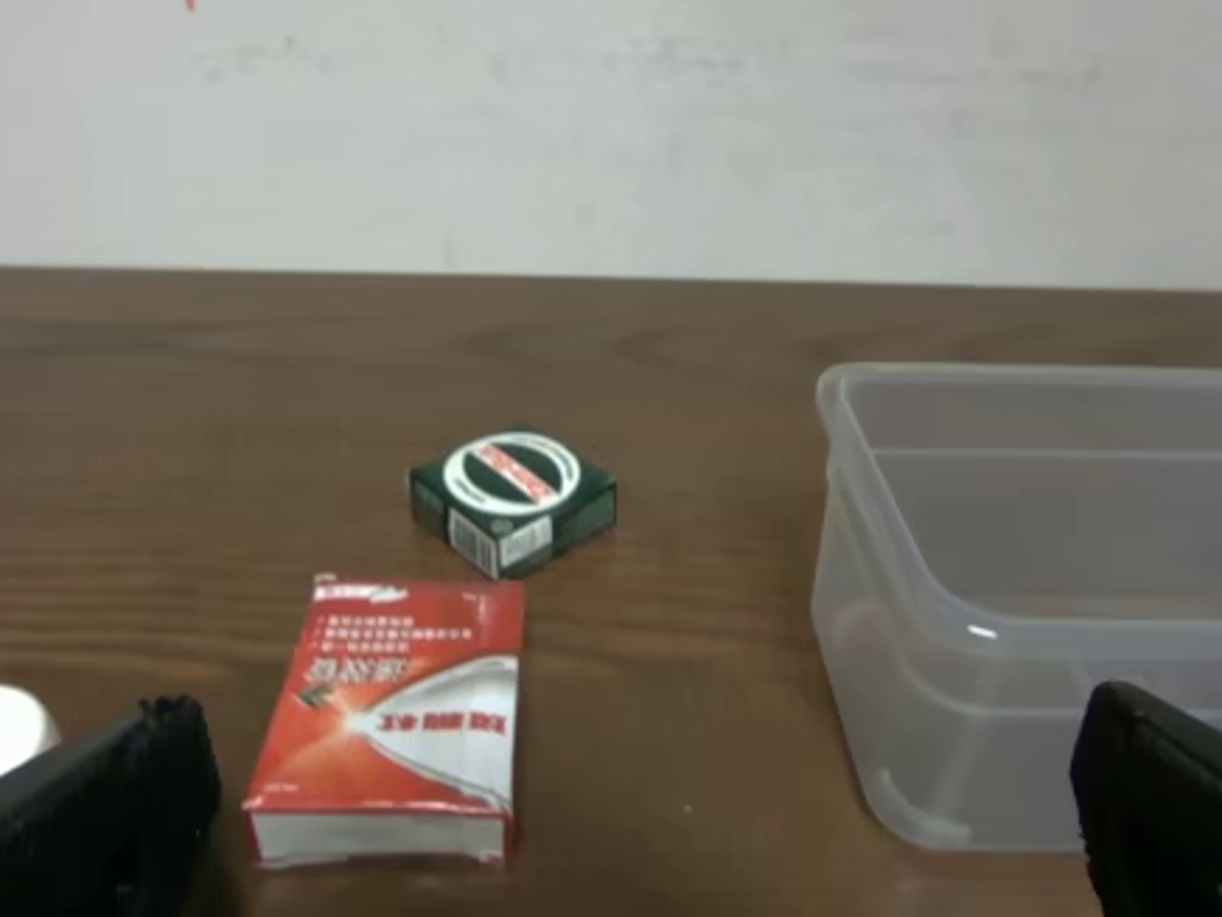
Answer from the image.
If this photo were rotated 180 degrees, would the container at x=1217, y=537 end up left of centre? Answer: Yes
For the longest reach from an image edge to the container at x=1217, y=537, should the arm enter from the right or left edge? Answer: Left
Which vertical line of a 3x3 composition grid lies farther from the red box at x=382, y=772: right or left? Answer: Right
